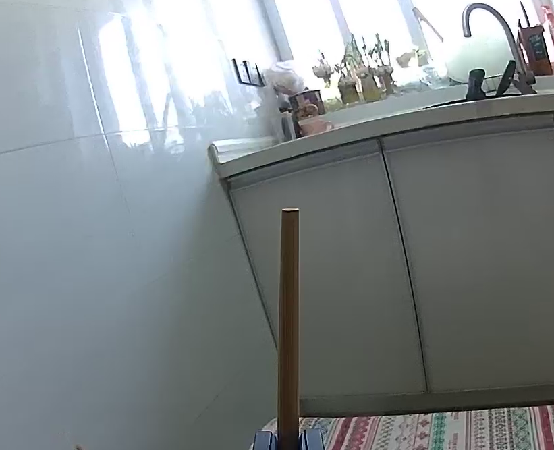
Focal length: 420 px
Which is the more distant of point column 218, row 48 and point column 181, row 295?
point column 218, row 48
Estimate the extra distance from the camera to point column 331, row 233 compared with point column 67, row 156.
approx. 34.8 cm
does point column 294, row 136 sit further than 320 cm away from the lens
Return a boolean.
false
